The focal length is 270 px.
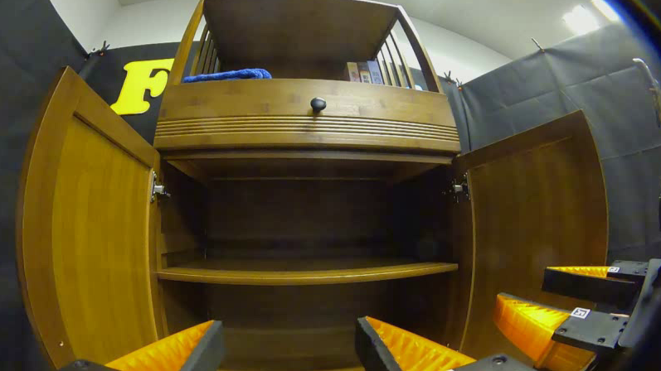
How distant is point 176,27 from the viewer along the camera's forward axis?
96.0 centimetres

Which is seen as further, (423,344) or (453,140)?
(453,140)

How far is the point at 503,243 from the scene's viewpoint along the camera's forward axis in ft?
1.12

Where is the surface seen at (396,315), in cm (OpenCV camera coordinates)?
(21.4, 43.3, 68.9)

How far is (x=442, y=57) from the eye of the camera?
1.62 metres

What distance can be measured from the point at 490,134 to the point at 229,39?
48.47 inches

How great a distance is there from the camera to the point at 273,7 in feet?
1.99

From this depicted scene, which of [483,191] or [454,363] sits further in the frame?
[483,191]

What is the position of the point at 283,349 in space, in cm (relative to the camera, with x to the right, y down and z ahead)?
(-10.9, 50.5, 58.6)

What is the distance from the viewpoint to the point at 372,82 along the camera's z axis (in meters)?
0.77

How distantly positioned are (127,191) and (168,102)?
23.1 centimetres

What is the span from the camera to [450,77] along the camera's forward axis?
1.36 metres

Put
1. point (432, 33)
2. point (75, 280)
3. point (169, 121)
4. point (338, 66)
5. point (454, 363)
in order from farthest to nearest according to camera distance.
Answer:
1. point (432, 33)
2. point (338, 66)
3. point (169, 121)
4. point (75, 280)
5. point (454, 363)

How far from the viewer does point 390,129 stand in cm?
46.4

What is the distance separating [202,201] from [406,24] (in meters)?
0.84

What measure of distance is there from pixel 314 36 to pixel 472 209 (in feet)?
2.46

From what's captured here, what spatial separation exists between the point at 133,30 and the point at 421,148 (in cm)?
150.3

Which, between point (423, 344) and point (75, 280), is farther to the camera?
point (75, 280)

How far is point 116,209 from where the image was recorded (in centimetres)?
23.7

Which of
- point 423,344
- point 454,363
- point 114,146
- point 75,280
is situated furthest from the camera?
point 114,146

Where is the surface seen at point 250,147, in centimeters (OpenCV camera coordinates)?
(-12.9, -7.2, 41.9)

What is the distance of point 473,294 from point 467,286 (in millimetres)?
24

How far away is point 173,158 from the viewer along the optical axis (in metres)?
0.40
